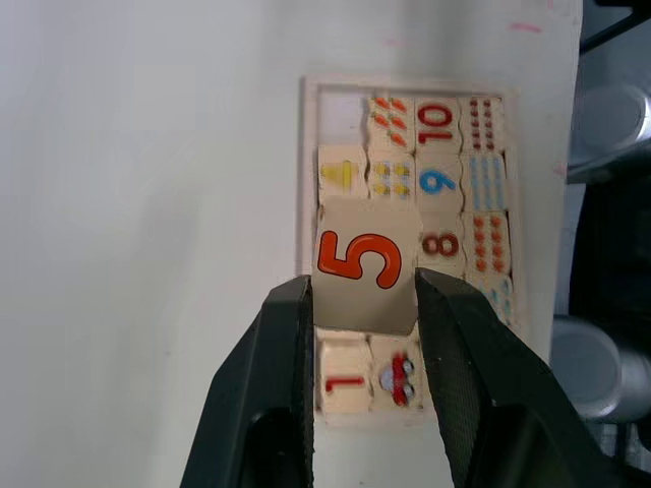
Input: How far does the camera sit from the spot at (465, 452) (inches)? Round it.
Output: 3 in.
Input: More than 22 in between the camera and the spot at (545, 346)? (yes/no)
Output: No.
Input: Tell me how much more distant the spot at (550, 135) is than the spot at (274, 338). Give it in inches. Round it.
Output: 7 in.
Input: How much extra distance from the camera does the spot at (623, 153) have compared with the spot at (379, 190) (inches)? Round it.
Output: 5 in.
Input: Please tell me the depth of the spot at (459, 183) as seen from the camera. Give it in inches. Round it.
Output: 9 in.
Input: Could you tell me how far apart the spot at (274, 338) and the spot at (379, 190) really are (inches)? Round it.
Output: 7 in.
